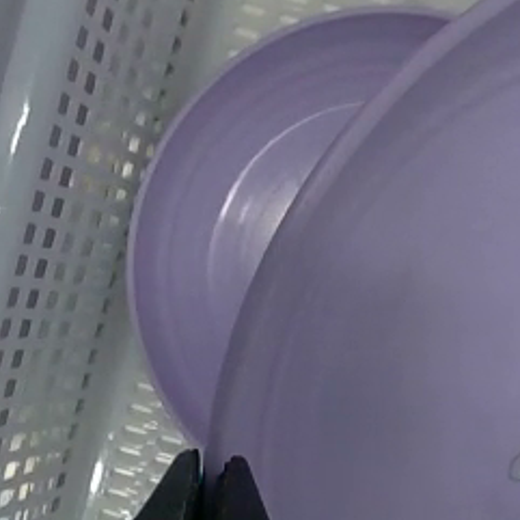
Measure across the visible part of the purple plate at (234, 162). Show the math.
Actual size ≈ 14.8 cm
Opposite edges: (147, 354), (343, 11)
Size in pixels = √((343 - 147)² + (354 - 11)²) = 395 px
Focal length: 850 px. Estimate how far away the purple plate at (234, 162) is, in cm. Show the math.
Distance = focal length · actual size / size in pixels = 850 · 14.8 / 395 = 31.8 cm
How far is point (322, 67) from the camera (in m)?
0.325
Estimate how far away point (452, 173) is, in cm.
14.8
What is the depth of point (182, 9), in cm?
31.9
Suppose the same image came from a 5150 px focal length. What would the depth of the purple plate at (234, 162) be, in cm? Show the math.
Distance = focal length · actual size / size in pixels = 5150 · 14.8 / 395 = 193.0 cm
